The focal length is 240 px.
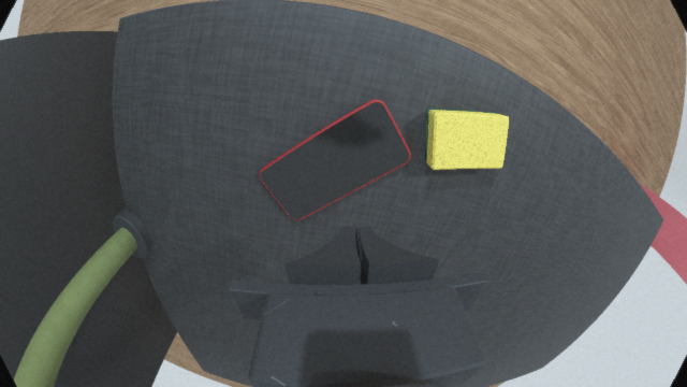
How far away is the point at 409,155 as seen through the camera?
0.751ft

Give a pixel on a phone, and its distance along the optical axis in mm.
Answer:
[336, 160], 233 mm

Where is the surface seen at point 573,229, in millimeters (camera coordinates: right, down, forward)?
(425, 66, 284)

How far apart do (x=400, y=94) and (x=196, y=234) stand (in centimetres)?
31.9

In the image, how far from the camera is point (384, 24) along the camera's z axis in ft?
0.59

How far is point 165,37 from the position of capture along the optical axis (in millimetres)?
173

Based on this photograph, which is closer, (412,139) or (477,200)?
(412,139)

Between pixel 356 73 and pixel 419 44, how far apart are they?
68mm

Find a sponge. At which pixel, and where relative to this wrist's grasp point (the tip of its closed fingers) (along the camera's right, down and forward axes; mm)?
[465, 139], offset (110, -76, 68)

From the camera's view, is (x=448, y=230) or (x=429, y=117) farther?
(x=448, y=230)

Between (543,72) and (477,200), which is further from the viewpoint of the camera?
(543,72)

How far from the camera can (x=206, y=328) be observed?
0.42 metres

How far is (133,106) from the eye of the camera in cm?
20.6

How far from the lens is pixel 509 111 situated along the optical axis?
20.9 centimetres

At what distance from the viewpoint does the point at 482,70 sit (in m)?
0.19

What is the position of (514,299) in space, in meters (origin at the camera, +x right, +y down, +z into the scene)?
(0.350, 0.216, 0.360)

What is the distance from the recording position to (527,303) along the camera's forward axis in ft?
1.23

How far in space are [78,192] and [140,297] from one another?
401mm

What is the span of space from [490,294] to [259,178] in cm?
42.1
